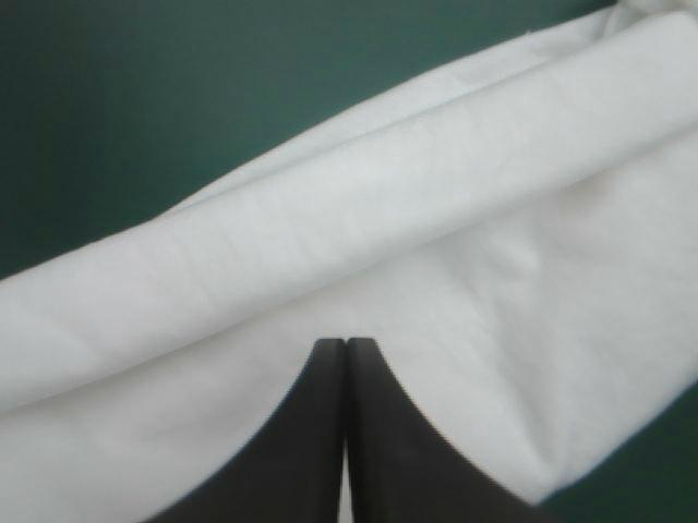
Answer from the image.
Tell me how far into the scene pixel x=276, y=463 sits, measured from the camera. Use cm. 7.1 centimeters
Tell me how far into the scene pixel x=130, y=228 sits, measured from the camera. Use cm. 18.0 centimeters
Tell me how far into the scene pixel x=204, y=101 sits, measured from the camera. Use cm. 18.1 centimeters
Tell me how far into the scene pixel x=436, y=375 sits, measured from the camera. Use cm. 19.6 centimeters
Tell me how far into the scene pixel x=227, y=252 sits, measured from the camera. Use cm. 17.3 centimeters
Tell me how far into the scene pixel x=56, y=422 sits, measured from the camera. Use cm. 18.0 centimeters
